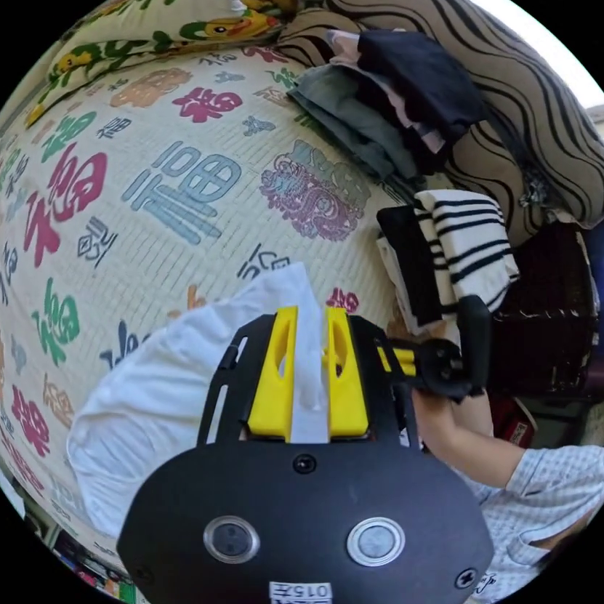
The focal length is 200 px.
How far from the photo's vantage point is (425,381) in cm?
20.8

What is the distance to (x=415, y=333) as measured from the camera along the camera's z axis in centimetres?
29.2

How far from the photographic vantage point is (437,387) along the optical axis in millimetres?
201

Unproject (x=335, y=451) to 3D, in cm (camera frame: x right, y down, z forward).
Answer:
(0.9, 4.2, 4.8)

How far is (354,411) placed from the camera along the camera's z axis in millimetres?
64

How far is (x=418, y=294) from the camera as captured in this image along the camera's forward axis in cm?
27.5

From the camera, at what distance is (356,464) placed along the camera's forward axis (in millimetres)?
44

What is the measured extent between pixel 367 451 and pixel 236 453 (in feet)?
0.12

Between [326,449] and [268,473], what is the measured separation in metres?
0.02

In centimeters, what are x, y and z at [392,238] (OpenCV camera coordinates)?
(13.6, -9.5, 27.9)

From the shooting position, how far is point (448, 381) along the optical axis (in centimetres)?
20.1

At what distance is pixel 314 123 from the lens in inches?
12.49

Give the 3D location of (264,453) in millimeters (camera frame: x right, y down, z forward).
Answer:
(-11, 43, 48)

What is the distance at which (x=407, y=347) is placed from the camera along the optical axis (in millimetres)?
244
